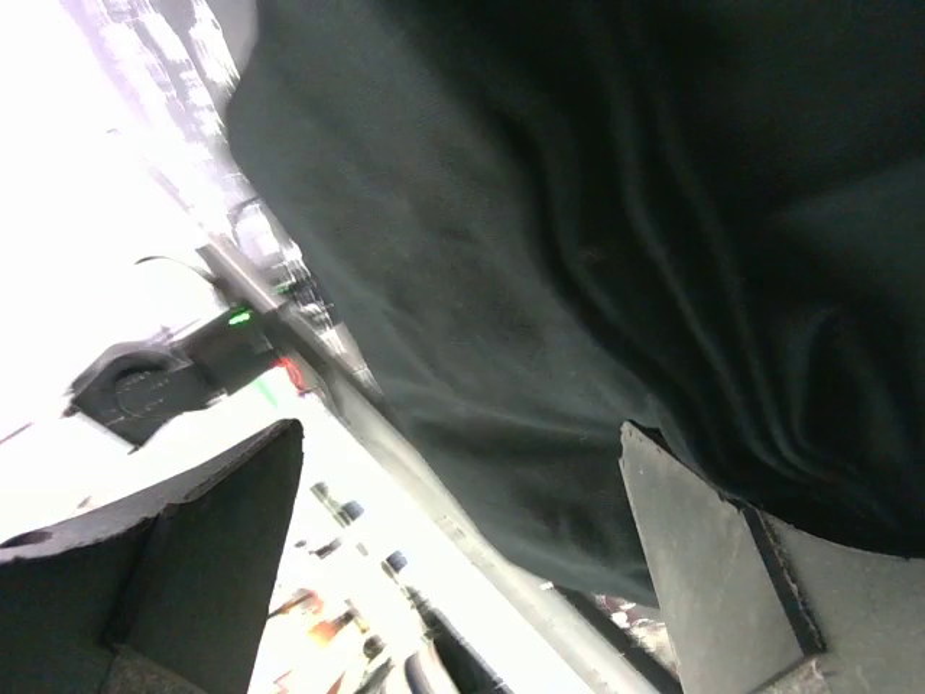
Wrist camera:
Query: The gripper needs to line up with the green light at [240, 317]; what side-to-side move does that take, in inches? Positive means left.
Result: +7.3
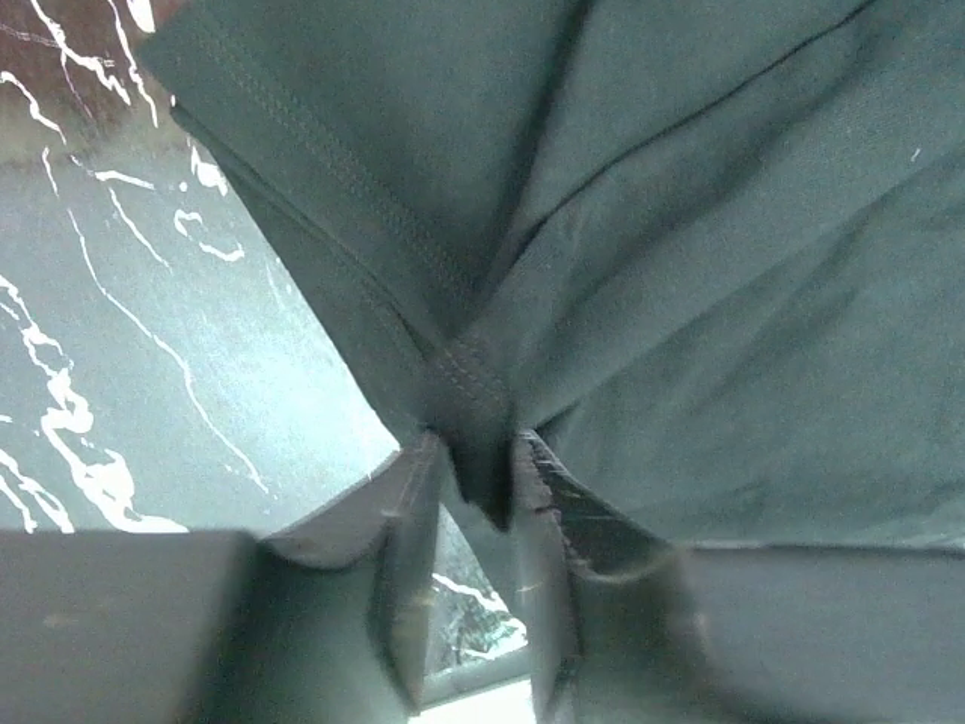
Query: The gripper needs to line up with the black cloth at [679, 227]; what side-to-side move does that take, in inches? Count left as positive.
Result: -2.1
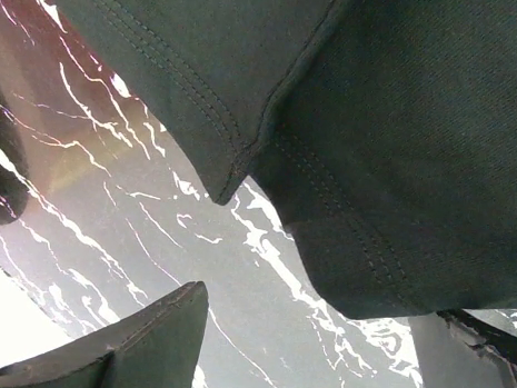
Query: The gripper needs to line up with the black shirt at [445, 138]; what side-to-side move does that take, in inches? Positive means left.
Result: -1.4
